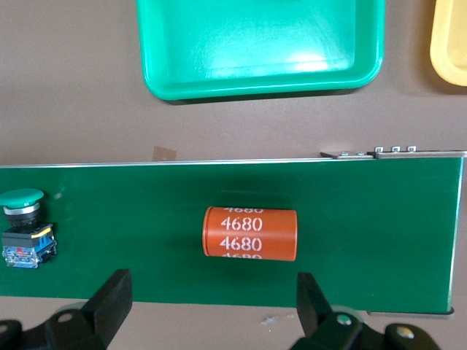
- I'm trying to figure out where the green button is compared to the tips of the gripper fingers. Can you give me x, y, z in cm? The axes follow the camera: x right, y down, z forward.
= -19.7, -3.9, 11.2
